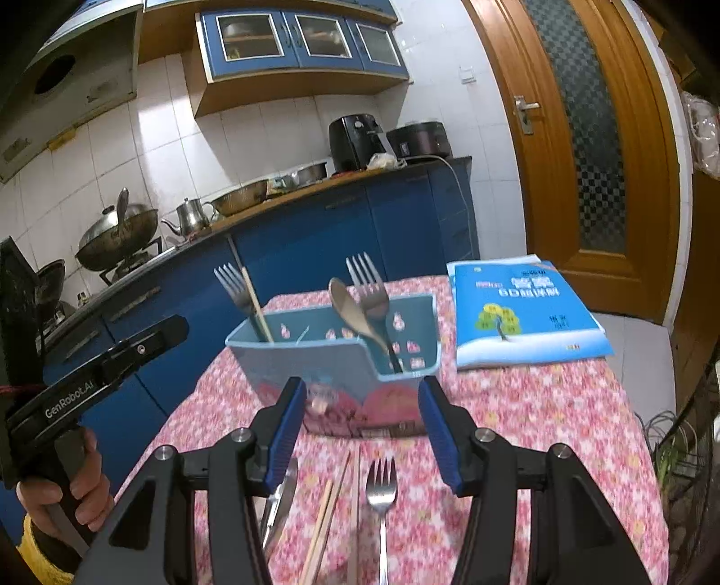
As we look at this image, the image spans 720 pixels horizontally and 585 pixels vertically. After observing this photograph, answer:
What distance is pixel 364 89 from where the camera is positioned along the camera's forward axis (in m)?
1.18

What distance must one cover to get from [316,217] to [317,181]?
0.37m

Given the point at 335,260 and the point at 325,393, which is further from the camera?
the point at 335,260

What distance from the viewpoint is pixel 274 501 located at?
19.3cm

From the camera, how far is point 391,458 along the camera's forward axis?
0.21m

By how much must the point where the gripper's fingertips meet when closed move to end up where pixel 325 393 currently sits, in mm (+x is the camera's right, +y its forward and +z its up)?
(-30, 89, -29)

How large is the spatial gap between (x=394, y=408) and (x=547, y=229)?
125.5cm

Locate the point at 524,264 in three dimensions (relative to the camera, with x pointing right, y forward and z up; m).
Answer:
(0.308, 0.450, 0.092)

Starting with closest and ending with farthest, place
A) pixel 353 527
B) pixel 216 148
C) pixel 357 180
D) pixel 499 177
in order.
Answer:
pixel 353 527, pixel 357 180, pixel 216 148, pixel 499 177

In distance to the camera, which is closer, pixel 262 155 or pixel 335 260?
pixel 335 260

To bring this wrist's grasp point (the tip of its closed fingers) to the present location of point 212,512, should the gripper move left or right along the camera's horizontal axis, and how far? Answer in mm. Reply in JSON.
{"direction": "left", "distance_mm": 35}

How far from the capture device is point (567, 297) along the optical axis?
322 millimetres

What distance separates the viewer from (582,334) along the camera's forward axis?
0.819 ft

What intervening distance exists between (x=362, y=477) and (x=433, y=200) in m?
1.14

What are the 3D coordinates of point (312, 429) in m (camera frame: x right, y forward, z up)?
(-0.048, 0.256, -0.116)

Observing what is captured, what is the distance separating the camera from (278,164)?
1.11 m

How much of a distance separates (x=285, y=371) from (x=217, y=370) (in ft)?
0.82

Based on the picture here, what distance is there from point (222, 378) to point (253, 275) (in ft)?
1.18

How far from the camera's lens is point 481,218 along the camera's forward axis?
1.36 m

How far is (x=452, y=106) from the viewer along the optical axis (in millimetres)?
1098

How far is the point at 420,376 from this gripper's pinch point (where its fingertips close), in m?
0.08

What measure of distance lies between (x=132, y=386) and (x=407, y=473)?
0.67 metres

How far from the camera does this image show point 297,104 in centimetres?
107.4

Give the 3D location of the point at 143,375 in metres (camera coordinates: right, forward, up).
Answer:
(-0.531, 0.510, -0.154)

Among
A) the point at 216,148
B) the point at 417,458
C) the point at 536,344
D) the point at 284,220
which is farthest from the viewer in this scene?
the point at 216,148

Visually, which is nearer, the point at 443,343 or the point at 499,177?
the point at 443,343

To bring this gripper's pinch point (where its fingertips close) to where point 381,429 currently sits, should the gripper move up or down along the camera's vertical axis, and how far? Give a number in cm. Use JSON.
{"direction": "down", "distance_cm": 6.6}
